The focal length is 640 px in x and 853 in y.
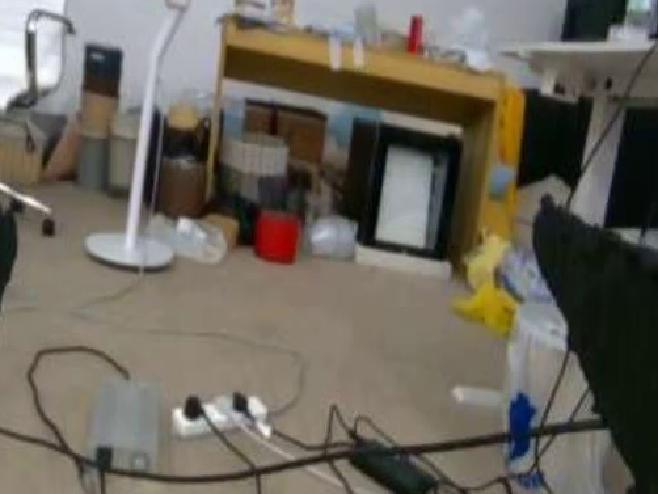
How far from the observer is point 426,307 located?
262.9cm

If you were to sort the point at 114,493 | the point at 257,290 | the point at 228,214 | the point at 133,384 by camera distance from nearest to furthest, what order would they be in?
the point at 114,493, the point at 133,384, the point at 257,290, the point at 228,214

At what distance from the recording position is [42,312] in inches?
66.03

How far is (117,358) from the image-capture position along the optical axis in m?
1.540

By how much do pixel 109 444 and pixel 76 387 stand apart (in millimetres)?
290

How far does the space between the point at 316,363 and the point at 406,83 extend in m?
1.744

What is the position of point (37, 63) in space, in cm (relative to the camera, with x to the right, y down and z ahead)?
(-103.2, -49.2, 213.3)

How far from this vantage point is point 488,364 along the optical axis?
2.150 meters

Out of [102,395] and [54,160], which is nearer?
[102,395]

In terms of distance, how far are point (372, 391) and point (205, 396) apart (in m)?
0.487

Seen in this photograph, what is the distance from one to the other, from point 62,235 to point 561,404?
182.9cm

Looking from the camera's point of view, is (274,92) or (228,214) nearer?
(228,214)

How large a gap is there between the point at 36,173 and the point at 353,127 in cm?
163.7

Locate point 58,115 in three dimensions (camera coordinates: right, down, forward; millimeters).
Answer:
(-1496, -550, 3356)

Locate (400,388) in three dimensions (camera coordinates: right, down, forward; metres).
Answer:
(0.190, 0.290, 1.812)

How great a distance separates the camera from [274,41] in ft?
9.864

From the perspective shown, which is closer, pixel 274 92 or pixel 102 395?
pixel 102 395

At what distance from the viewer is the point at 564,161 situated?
13.557 ft

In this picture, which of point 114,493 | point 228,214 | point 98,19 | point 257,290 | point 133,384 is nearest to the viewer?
point 114,493

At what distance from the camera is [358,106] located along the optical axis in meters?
3.756

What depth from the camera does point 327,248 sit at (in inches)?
116.78

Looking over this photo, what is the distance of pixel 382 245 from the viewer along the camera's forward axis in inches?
122.26

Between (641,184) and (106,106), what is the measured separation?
9.300ft
